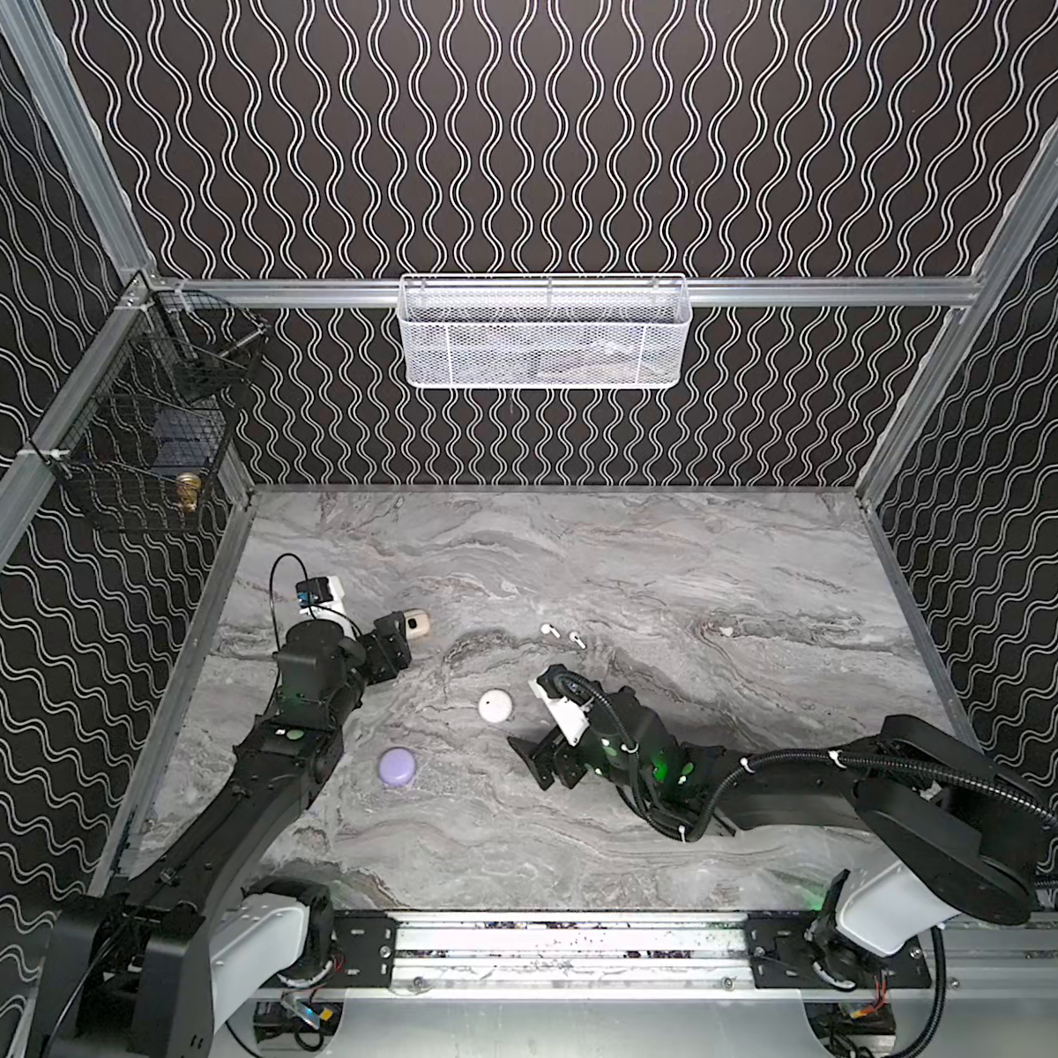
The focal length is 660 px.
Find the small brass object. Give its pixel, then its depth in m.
(189, 482), 0.832 m
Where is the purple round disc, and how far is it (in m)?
(397, 766), 0.889 m
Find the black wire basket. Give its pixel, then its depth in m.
(156, 423), 0.925 m
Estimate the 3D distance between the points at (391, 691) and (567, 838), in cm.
32.6
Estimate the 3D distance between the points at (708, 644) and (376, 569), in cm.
55.7
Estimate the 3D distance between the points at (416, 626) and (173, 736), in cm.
37.7
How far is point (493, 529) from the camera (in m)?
1.17
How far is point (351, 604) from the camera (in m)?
1.07
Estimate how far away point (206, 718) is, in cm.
94.9
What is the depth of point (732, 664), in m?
1.00
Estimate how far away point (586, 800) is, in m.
0.88
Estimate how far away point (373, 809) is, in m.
0.87
